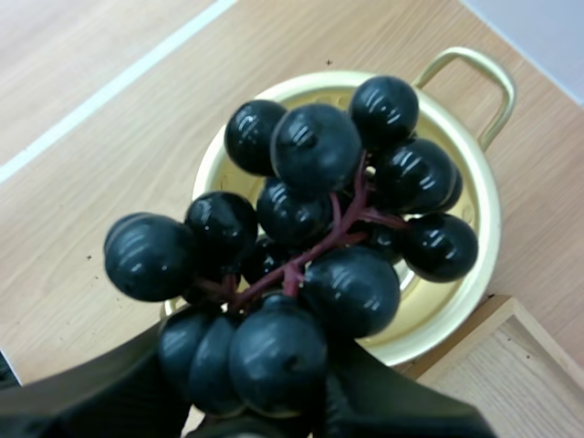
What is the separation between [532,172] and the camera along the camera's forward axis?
257mm

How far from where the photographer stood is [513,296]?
0.794 feet

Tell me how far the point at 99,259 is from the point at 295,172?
0.238 meters

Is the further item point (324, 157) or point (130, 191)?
point (130, 191)

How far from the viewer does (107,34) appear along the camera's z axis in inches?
12.02

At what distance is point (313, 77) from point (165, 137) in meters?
0.140

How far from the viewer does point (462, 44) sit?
28.1cm

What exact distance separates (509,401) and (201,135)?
285 mm

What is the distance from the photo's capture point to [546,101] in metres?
0.266

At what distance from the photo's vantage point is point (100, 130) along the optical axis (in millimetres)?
287

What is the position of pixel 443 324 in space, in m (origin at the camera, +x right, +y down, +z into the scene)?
(0.073, 0.050, 0.172)

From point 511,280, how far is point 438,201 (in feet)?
0.624

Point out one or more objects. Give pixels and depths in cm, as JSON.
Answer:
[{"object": "grapes", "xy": [302, 265], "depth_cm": 9.6}]

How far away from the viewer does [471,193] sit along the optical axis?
186 mm

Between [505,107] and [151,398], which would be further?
[505,107]

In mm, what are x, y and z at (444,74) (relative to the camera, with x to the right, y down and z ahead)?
(119, -117, 277)

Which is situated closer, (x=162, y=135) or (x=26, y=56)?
(x=162, y=135)

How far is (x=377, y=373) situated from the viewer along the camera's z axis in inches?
2.79
